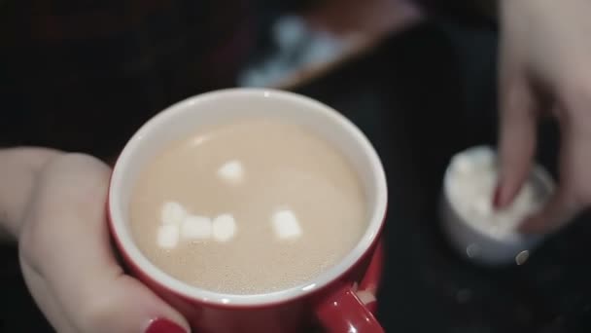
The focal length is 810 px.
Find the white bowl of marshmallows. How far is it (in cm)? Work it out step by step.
Pixel: (480, 212)
Edge pixels: (461, 152), (518, 264)
Apparent size = √((518 − 461)² + (264 − 152)²) = 126 px
Real size ≈ 6.0 cm
Depth = focal length × real size / apparent size = 810 × 6.0 / 126 = 38.6 cm
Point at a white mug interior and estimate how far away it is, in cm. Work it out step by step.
Pixel: (231, 112)
Edge pixels: (111, 180), (381, 166)
Apparent size = √((381 − 111)² + (180 − 166)²) = 270 px
Real size ≈ 9.8 cm
Depth = focal length × real size / apparent size = 810 × 9.8 / 270 = 29.4 cm
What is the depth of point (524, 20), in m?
0.341
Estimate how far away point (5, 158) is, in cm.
30.3
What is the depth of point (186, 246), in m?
0.274
